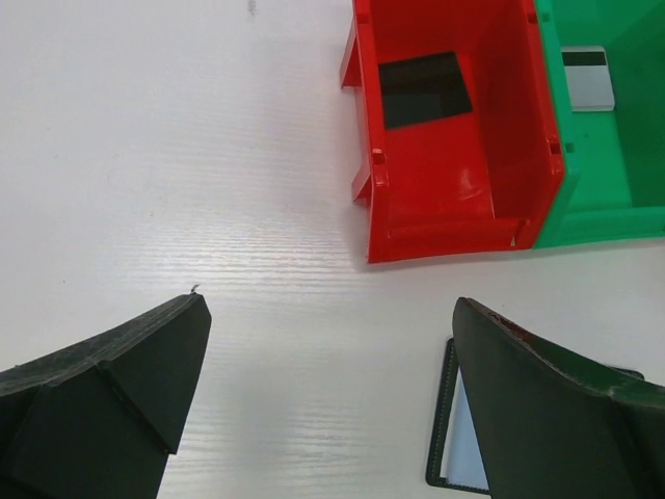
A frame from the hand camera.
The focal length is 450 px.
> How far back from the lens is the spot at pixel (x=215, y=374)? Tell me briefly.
The spot at pixel (x=215, y=374) sits about 12.0 inches away.
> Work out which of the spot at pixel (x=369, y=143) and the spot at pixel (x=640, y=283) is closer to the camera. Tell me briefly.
Should be the spot at pixel (x=369, y=143).
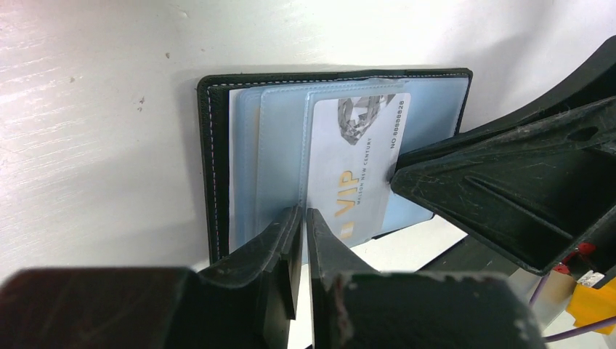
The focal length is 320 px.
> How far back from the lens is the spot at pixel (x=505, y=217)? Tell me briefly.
The spot at pixel (x=505, y=217) sits about 5.9 inches away.
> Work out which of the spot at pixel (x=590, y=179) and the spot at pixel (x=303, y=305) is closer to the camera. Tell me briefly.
Should be the spot at pixel (x=590, y=179).
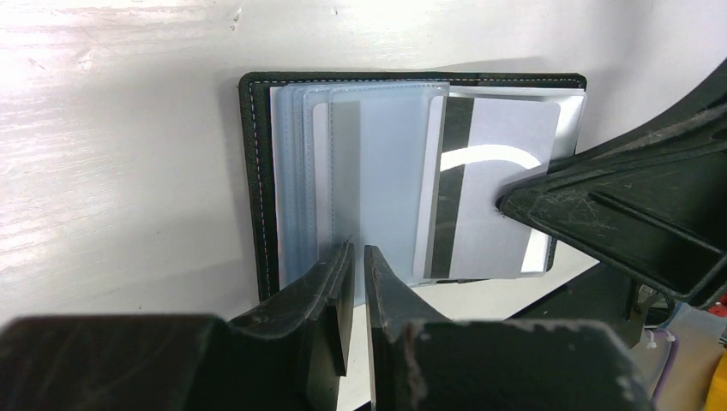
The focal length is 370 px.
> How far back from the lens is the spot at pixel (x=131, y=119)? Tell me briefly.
The spot at pixel (x=131, y=119) sits about 4.4 inches away.
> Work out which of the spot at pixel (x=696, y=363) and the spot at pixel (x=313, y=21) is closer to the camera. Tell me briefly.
Should be the spot at pixel (x=313, y=21).
